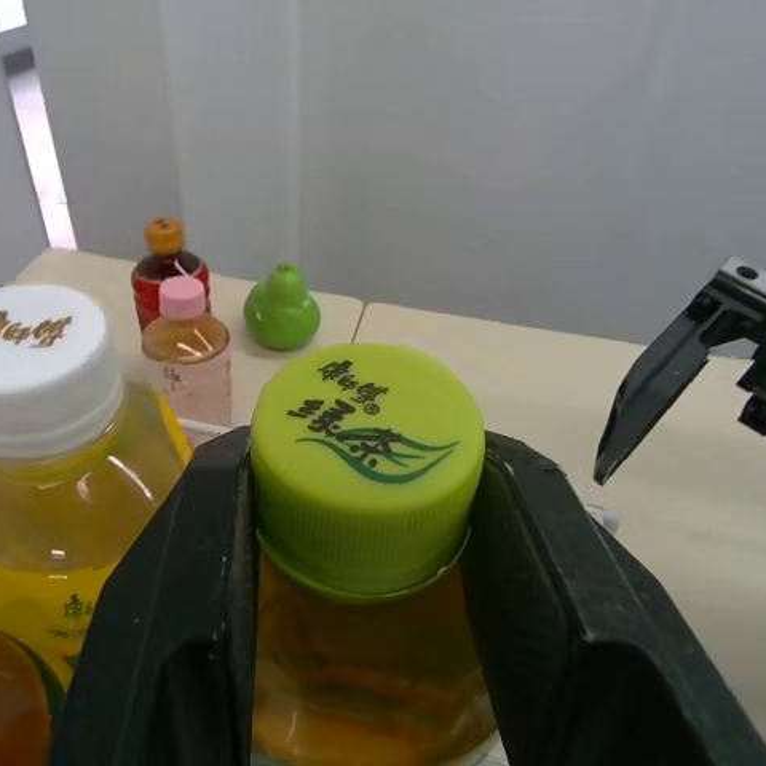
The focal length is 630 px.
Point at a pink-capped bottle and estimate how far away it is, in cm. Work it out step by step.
Pixel: (185, 343)
Endpoints: (184, 276), (188, 418)
Apparent span = sqrt((188 - 184)**2 + (418 - 276)**2) = 142 px
Physical span ~ 10.4 cm
Depth = focal length * physical span / apparent span = 630 * 10.4 / 142 = 46.1 cm
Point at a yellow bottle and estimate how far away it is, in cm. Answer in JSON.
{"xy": [67, 454], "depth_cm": 11.7}
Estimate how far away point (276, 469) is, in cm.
7.6
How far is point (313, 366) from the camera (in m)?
0.09
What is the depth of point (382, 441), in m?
0.08
